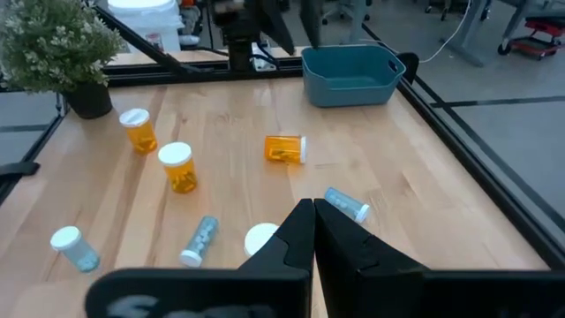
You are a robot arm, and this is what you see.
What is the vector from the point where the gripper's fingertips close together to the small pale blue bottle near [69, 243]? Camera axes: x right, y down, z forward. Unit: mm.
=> (-238, 70, 190)
